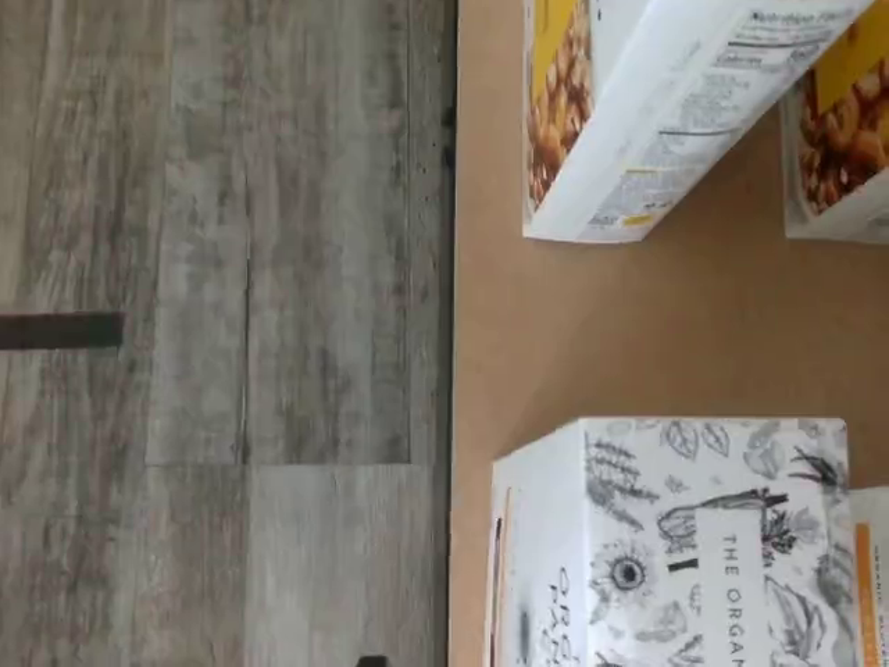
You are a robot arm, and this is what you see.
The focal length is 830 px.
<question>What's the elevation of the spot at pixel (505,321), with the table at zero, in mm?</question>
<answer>Roughly 0 mm.</answer>
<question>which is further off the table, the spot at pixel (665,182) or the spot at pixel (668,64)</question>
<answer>The spot at pixel (668,64).</answer>
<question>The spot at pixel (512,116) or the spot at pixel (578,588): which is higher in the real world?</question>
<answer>The spot at pixel (578,588).</answer>
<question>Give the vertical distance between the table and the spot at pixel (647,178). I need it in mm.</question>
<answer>Roughly 82 mm.</answer>
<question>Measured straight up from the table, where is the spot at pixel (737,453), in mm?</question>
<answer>Roughly 184 mm.</answer>
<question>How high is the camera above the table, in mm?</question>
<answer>Roughly 375 mm.</answer>
